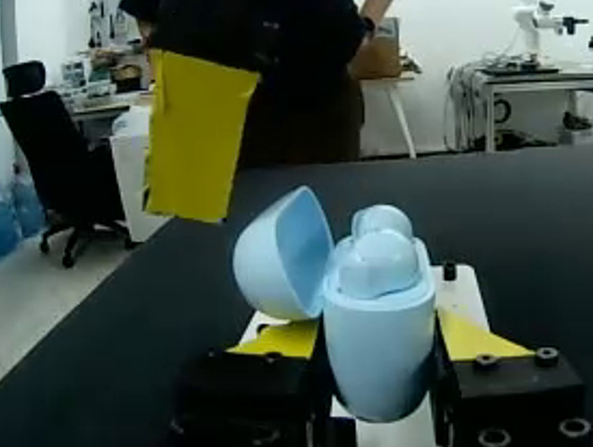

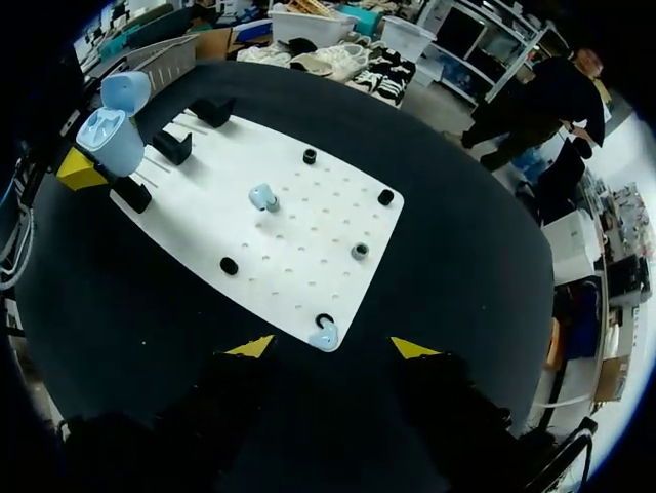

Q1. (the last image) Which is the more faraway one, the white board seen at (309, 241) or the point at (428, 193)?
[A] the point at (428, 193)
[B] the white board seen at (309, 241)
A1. [A]

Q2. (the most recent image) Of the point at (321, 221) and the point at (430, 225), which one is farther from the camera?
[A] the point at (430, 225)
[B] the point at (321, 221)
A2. [A]

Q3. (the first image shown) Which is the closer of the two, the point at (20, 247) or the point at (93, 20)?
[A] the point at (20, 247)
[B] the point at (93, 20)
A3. [A]

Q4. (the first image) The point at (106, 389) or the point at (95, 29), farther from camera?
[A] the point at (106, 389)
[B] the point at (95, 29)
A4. [B]

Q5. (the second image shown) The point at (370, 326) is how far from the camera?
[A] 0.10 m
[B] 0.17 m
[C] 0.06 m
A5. [B]

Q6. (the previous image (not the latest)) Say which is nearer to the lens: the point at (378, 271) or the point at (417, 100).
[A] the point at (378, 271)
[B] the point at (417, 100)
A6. [A]

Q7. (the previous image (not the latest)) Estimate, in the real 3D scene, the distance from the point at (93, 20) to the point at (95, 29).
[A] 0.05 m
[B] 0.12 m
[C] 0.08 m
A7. [C]

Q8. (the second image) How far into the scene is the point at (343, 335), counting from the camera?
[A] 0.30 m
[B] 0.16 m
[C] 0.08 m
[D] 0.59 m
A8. [B]

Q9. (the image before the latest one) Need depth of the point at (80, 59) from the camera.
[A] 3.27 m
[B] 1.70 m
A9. [A]

